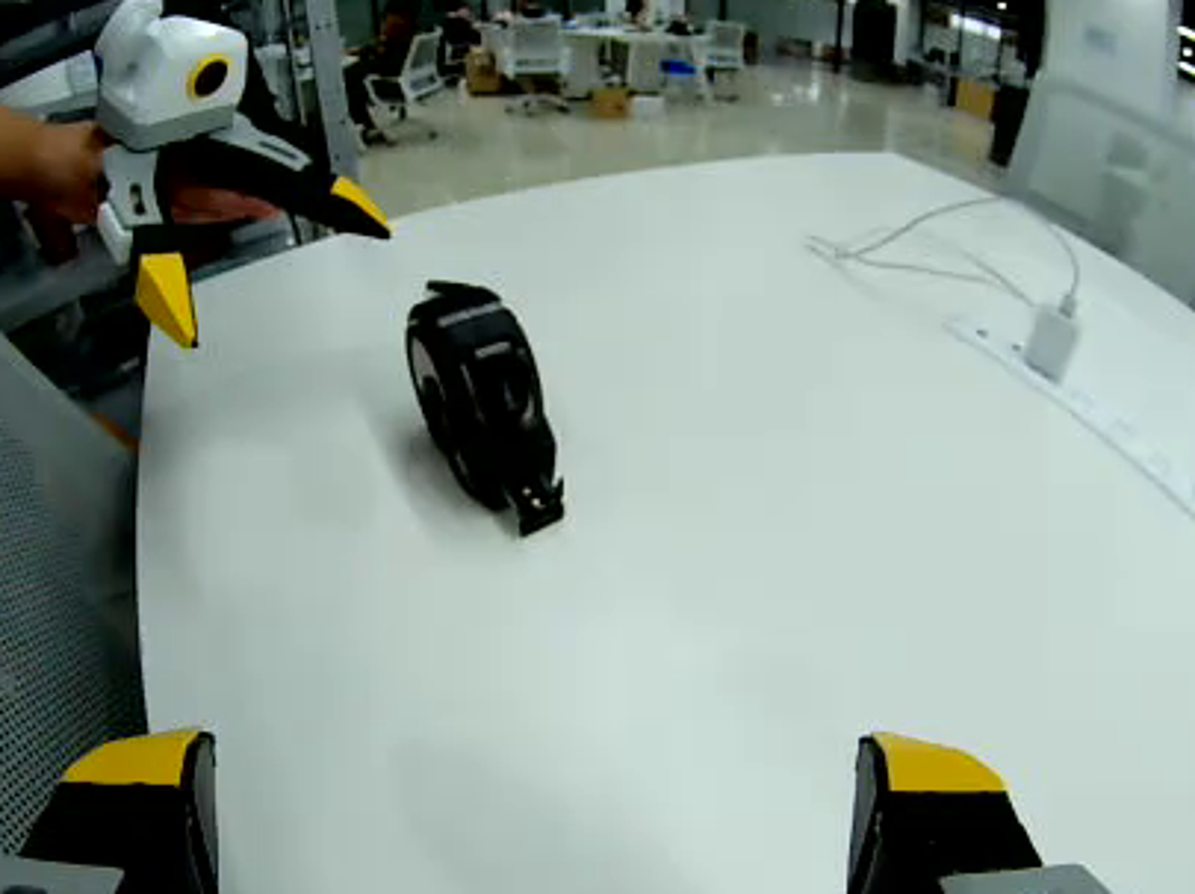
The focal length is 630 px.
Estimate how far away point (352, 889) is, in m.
0.158
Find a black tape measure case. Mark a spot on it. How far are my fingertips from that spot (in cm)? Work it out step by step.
Where the fingertips would meet: at (553, 717), depth ≈ 12.5 cm
Black tape measure case: at (473, 361), depth ≈ 25.9 cm
Ahead = object depth − fingertip depth = 25.9 − 12.5 = 13.4 cm
Right of the fingertips ≈ -2.9 cm
Down from the fingertips ≈ -9.1 cm
Distance = √(ahead² + right² + down²) = √(13.4² + (-2.9)² + (-9.1)²) = 16.5 cm
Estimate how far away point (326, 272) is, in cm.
51.5
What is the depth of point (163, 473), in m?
0.319
